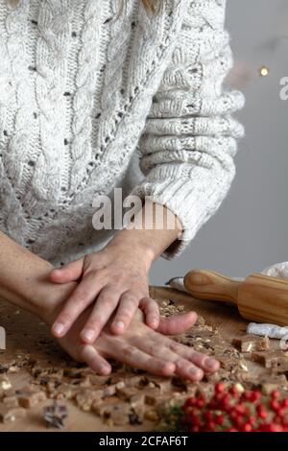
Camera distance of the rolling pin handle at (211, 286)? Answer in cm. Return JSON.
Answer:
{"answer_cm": 120.9}
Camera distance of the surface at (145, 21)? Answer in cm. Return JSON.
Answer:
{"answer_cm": 121.7}
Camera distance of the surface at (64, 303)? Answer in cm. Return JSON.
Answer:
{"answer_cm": 105.4}
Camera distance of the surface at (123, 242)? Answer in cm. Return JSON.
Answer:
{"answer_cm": 112.7}
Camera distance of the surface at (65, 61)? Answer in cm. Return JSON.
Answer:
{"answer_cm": 122.3}
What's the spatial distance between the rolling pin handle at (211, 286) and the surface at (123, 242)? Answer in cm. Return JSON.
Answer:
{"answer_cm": 13.9}
